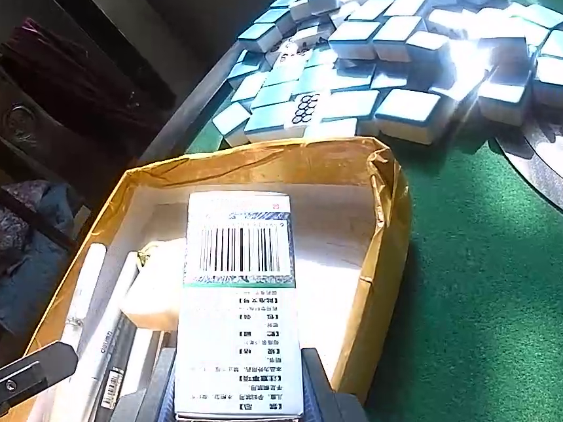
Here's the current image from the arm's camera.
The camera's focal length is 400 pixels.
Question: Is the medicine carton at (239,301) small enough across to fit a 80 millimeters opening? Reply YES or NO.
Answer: YES

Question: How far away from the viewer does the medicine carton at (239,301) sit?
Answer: I'd estimate 117 millimeters.

